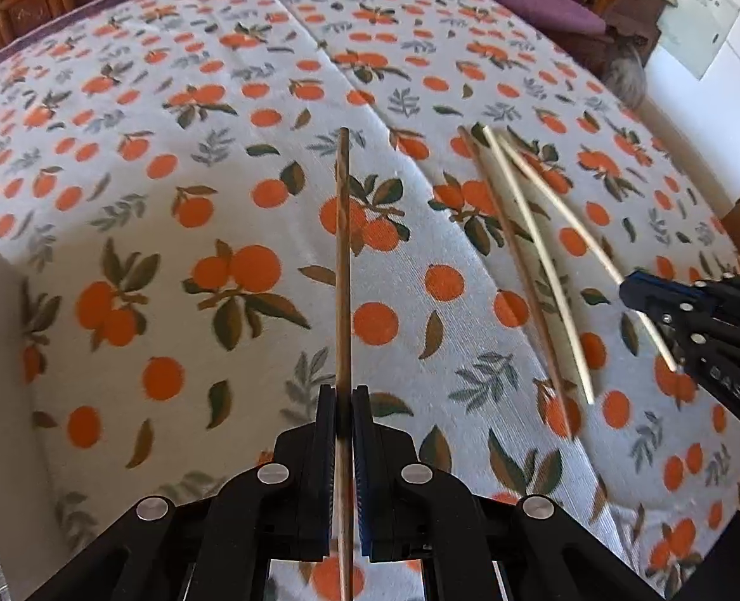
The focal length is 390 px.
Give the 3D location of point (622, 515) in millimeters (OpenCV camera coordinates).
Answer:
(132, 109, 147)

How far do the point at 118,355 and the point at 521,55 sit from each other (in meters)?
0.435

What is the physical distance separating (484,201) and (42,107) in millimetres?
398

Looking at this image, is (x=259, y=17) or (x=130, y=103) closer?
(x=130, y=103)

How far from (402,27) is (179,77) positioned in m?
0.222

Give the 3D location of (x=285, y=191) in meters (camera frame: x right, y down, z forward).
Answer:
(-0.046, -0.061, 0.208)

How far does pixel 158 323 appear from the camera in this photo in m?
0.167

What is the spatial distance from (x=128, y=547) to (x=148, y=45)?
0.422 meters

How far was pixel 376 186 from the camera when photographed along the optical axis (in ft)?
0.709

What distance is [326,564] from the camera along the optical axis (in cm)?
13.1

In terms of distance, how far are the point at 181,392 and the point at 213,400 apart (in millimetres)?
15

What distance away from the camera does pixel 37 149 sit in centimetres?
21.2

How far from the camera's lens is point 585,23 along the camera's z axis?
0.727m

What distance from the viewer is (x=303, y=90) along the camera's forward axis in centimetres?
25.3

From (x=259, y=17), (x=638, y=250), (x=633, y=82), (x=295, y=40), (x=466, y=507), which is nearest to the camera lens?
(x=466, y=507)

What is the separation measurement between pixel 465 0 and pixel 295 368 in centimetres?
50.9

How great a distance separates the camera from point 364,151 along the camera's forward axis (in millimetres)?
228

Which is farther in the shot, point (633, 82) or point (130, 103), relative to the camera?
point (633, 82)

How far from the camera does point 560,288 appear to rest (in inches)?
7.71

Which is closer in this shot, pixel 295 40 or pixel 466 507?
pixel 466 507

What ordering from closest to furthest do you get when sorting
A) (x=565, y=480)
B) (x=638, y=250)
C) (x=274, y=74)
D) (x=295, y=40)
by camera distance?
(x=565, y=480) → (x=638, y=250) → (x=274, y=74) → (x=295, y=40)

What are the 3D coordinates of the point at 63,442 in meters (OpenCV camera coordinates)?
(-0.144, 0.068, 0.134)

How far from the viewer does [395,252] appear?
0.649 feet
